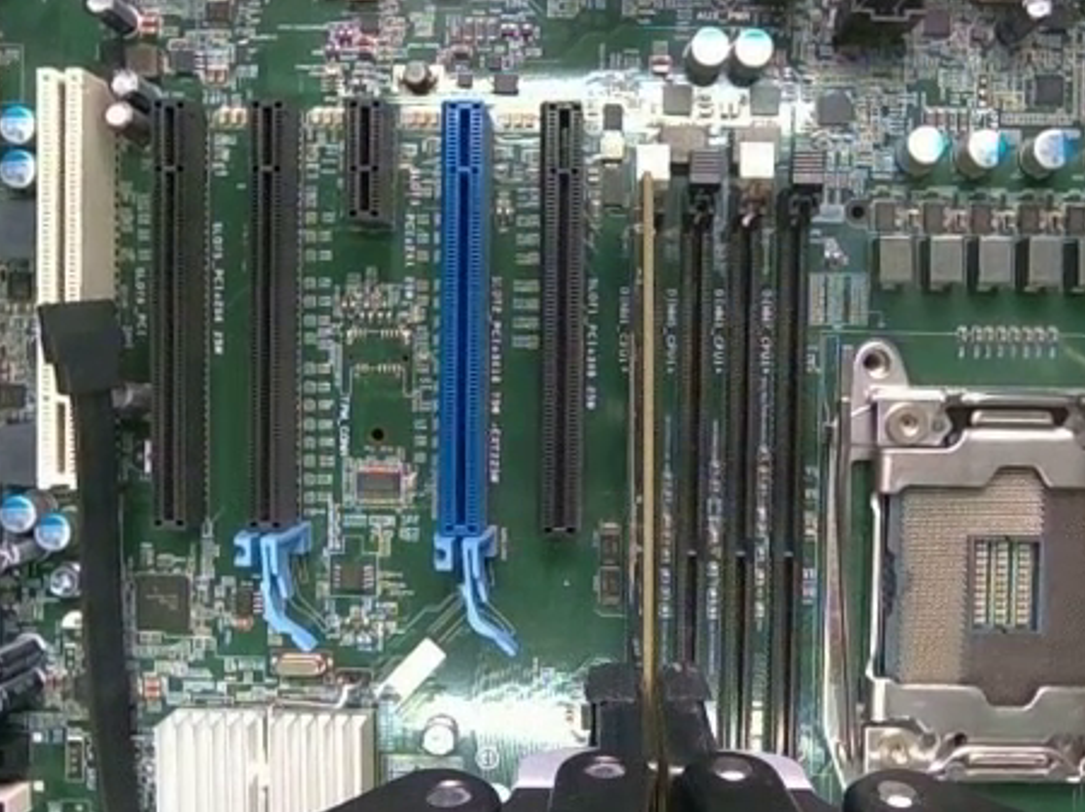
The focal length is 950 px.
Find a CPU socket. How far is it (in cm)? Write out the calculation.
Position in the image: (1025, 509)
Edge pixels: (1002, 778), (1013, 391)
Size in the image = sqrt((1013 - 1002)^2 + (778 - 391)^2) = 387 px
Physical size: about 8.3 cm
Distance from the camera = focal length * physical size / size in the image = 950 * 8.3 / 387 = 20.4 cm
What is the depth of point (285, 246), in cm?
20.4
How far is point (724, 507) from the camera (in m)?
0.20
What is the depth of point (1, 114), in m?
0.20
